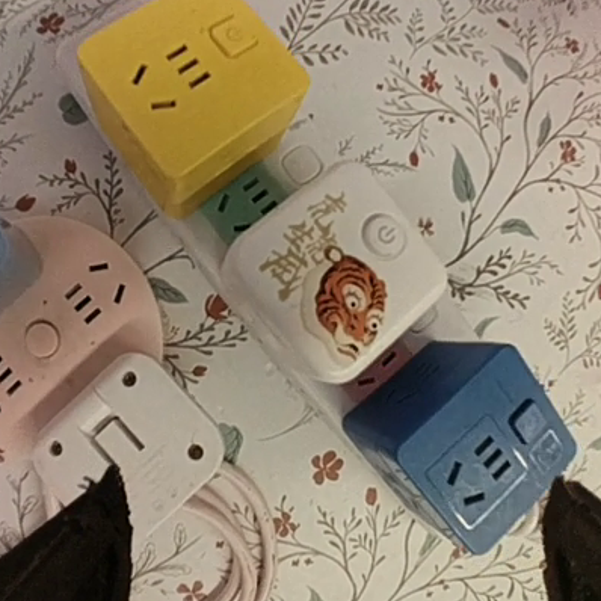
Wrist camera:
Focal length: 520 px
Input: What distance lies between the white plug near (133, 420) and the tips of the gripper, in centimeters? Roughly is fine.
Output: 11 centimeters
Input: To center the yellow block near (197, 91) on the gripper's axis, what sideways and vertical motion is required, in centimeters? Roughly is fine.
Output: left by 4 centimeters / up by 7 centimeters
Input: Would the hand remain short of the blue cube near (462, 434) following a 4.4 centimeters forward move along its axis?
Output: yes
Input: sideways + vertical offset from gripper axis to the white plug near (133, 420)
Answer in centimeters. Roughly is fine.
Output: left by 7 centimeters / down by 4 centimeters
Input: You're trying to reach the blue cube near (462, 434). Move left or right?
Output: right
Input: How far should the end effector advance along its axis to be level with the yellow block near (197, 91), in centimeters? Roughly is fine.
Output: 10 centimeters
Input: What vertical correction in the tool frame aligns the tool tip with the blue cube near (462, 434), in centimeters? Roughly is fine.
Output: down by 4 centimeters
